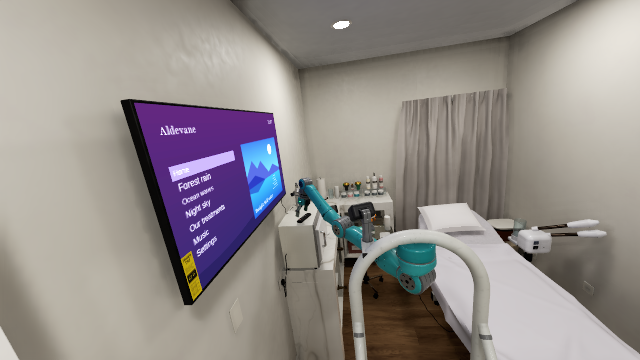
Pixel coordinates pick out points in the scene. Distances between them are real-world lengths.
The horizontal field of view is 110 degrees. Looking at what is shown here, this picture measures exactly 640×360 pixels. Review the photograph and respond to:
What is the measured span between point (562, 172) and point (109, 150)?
3045mm

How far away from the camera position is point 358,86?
282.1 cm

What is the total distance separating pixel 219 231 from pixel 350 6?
1532mm

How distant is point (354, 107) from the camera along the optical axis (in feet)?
9.479

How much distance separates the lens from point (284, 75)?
86.05 inches

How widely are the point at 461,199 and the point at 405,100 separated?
1.502m

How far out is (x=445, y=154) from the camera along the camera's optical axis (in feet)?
9.260

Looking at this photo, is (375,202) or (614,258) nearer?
(614,258)

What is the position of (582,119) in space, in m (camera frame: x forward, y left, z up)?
(1.805, -2.094, 0.483)

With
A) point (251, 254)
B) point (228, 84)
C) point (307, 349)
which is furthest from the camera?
point (307, 349)

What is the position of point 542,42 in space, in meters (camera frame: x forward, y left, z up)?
(2.106, -2.071, 1.280)

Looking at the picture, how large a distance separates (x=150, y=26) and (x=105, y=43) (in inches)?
7.52

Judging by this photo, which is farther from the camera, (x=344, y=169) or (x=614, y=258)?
(x=344, y=169)

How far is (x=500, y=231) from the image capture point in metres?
2.537

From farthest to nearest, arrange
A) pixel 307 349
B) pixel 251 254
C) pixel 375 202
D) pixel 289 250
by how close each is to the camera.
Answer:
1. pixel 375 202
2. pixel 307 349
3. pixel 289 250
4. pixel 251 254

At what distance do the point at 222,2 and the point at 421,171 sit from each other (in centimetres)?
270.6

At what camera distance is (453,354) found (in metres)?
1.824

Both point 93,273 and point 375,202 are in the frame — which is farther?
point 375,202

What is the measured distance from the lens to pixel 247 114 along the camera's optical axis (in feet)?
3.601

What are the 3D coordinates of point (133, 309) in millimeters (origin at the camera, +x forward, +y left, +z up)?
(569, 469, -326)

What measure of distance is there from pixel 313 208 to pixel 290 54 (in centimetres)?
154.8

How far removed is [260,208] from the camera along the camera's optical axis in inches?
45.52

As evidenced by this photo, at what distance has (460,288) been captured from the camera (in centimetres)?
167.6
